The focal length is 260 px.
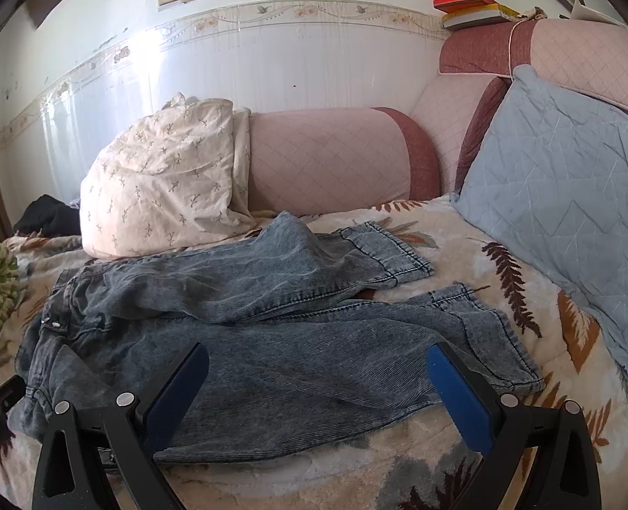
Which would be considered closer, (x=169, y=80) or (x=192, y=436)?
(x=192, y=436)

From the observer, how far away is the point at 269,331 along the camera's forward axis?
0.241 metres

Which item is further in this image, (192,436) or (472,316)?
(472,316)

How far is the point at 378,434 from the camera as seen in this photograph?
16.0cm

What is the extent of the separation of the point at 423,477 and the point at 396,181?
1.716 feet

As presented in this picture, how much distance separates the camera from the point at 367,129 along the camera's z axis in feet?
1.718

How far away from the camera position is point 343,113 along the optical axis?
21.58 inches

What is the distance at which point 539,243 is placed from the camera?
0.317 m

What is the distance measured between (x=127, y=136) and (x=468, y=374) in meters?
0.667

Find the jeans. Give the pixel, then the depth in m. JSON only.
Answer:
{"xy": [275, 337], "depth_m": 0.233}

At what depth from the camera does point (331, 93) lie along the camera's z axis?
677mm

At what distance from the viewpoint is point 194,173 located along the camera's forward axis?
42.3 centimetres

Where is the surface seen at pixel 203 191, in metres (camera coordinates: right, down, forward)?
(-0.185, -0.109, 0.410)

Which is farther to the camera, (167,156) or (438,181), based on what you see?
(438,181)

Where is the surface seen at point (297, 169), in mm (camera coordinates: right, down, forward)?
(-32, -168, 501)

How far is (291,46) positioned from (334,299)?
730 mm

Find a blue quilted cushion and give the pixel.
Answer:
(575, 204)

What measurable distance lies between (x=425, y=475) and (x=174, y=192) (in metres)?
0.486

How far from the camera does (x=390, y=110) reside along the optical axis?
1.989 feet
